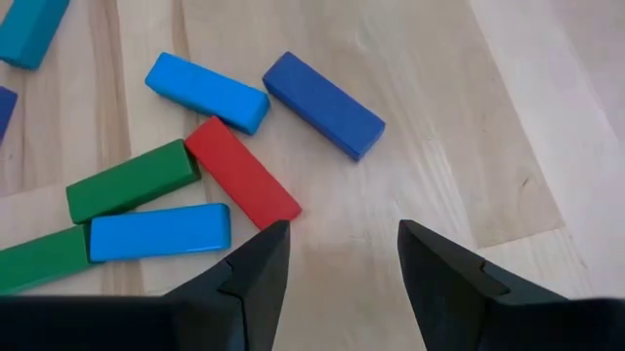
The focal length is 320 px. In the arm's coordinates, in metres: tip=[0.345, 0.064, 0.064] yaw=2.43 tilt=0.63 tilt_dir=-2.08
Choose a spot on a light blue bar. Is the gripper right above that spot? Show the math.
Light blue bar: at (208, 92)
Spot straight below the gripper: (350, 242)
Error right in the image ~ -0.081 m
Error up in the image ~ 0.087 m
Image right, in the arm's axes = (cos(yaw), sin(yaw)) = (cos(2.43), sin(2.43)) = (-0.757, 0.653)
Image up, in the arm's axes = (-sin(yaw), cos(yaw)) = (-0.653, -0.757)
Move = error right * image right + error up * image up = -0.081 * (-0.757, 0.653) + 0.087 * (-0.653, -0.757) = (0.005, -0.119) m
Goal = tip + move = (0.345, 0.064) + (0.005, -0.119) = (0.350, -0.055) m
Distance to move = sqrt(0.005**2 + (-0.119)**2) = 0.119 m
Lined up (within 0.02 m)? 0.119 >= 0.02, so no
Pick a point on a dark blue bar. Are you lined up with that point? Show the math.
Dark blue bar: at (323, 103)
Spot straight below the gripper: (350, 242)
Error right in the image ~ -0.013 m
Error up in the image ~ 0.076 m
Image right, in the arm's axes = (cos(yaw), sin(yaw)) = (cos(2.43), sin(2.43)) = (-0.757, 0.653)
Image up, in the arm's axes = (-sin(yaw), cos(yaw)) = (-0.653, -0.757)
Move = error right * image right + error up * image up = -0.013 * (-0.757, 0.653) + 0.076 * (-0.653, -0.757) = (-0.040, -0.066) m
Goal = tip + move = (0.345, 0.064) + (-0.040, -0.066) = (0.305, -0.002) m
Distance to move = sqrt((-0.040)**2 + (-0.066)**2) = 0.077 m
Lined up (within 0.02 m)? 0.077 >= 0.02, so no
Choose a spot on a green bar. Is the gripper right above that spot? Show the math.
Green bar: at (131, 181)
Spot straight below the gripper: (350, 242)
Error right in the image ~ -0.122 m
Error up in the image ~ 0.033 m
Image right, in the arm's axes = (cos(yaw), sin(yaw)) = (cos(2.43), sin(2.43)) = (-0.757, 0.653)
Image up, in the arm's axes = (-sin(yaw), cos(yaw)) = (-0.653, -0.757)
Move = error right * image right + error up * image up = -0.122 * (-0.757, 0.653) + 0.033 * (-0.653, -0.757) = (0.071, -0.105) m
Goal = tip + move = (0.345, 0.064) + (0.071, -0.105) = (0.416, -0.041) m
Distance to move = sqrt(0.071**2 + (-0.105)**2) = 0.127 m
Lined up (within 0.02 m)? 0.127 >= 0.02, so no
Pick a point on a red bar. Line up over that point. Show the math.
Red bar: at (241, 173)
Spot straight below the gripper: (350, 242)
Error right in the image ~ -0.058 m
Error up in the image ~ 0.037 m
Image right, in the arm's axes = (cos(yaw), sin(yaw)) = (cos(2.43), sin(2.43)) = (-0.757, 0.653)
Image up, in the arm's axes = (-sin(yaw), cos(yaw)) = (-0.653, -0.757)
Move = error right * image right + error up * image up = -0.058 * (-0.757, 0.653) + 0.037 * (-0.653, -0.757) = (0.020, -0.066) m
Goal = tip + move = (0.345, 0.064) + (0.020, -0.066) = (0.365, -0.002) m
Distance to move = sqrt(0.020**2 + (-0.066)**2) = 0.069 m
Lined up before moving (within 0.02 m)? 0.069 >= 0.02, so no
